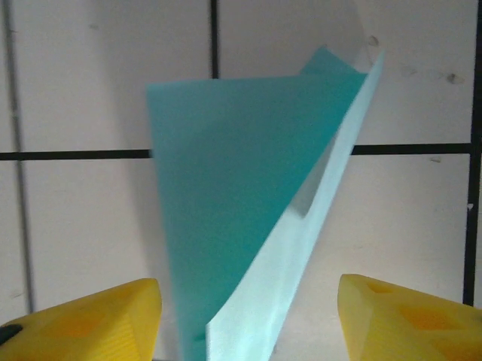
For a straight-on approach to the slim light teal paper plane @ (251, 152), shift the end effector 2 mm to the right and 29 mm up.
Taken left-right from the claw, the creased teal paper @ (243, 331) is located 1 mm to the left.
From the lens, the creased teal paper @ (243, 331) is about 127 mm away.
In the wrist camera image, pointing straight at the creased teal paper @ (243, 331) requires the gripper to move down.
